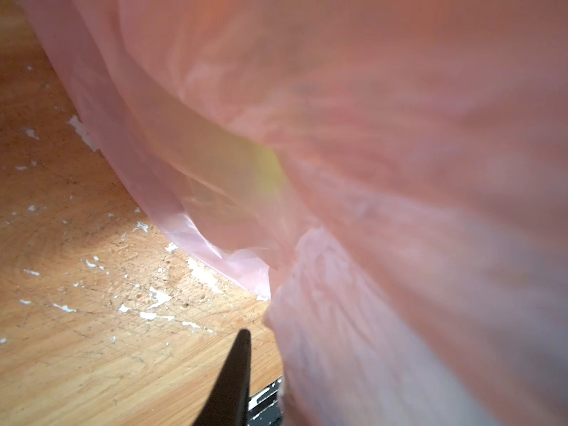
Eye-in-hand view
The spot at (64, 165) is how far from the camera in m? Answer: ~0.124 meters.
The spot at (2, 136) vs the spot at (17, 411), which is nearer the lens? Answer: The spot at (2, 136).
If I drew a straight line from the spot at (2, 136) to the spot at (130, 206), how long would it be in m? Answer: ~0.066 meters.
